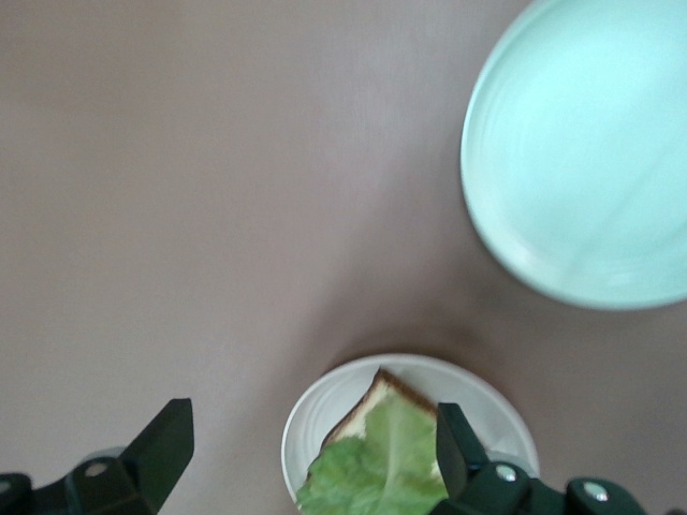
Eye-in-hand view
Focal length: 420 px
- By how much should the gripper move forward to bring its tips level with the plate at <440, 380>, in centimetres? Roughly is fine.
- 15 centimetres.
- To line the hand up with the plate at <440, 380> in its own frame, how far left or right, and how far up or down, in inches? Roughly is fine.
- Right by 3 inches, down by 2 inches.
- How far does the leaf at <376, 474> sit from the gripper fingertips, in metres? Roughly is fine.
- 0.18 metres.
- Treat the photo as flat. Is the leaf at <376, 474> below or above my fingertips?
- Below.
